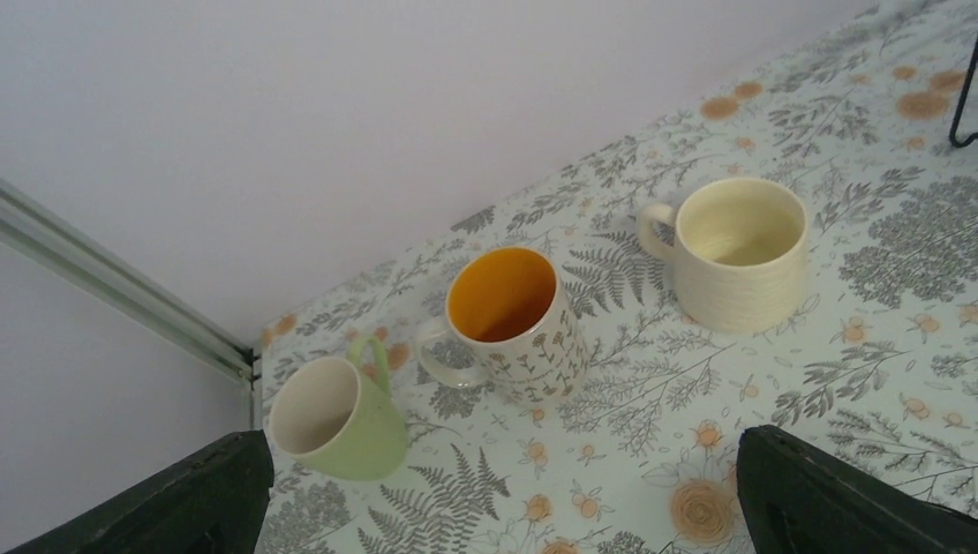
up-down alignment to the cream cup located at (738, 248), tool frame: down by 0.091 meters
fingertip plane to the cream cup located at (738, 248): 0.336 meters
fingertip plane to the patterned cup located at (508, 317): 0.295 meters
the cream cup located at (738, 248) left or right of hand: right
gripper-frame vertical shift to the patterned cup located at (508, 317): down by 0.138 meters
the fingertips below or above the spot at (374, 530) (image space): above
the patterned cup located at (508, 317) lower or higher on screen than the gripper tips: higher
